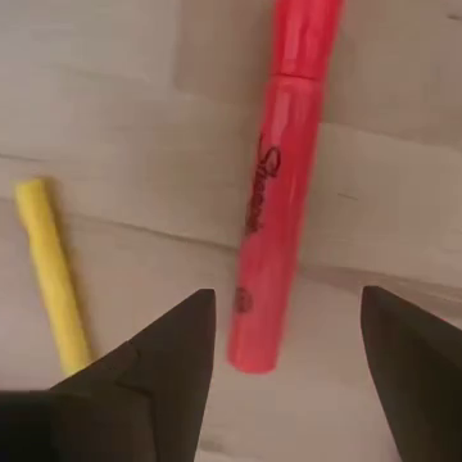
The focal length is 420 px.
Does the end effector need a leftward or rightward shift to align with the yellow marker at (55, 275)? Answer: left
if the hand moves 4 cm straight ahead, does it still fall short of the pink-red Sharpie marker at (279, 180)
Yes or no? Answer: No
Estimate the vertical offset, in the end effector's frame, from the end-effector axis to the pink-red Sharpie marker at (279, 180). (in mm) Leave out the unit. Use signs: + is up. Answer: 29
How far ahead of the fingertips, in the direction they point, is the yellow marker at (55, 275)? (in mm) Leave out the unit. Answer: 32
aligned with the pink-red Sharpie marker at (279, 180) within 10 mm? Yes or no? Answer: No
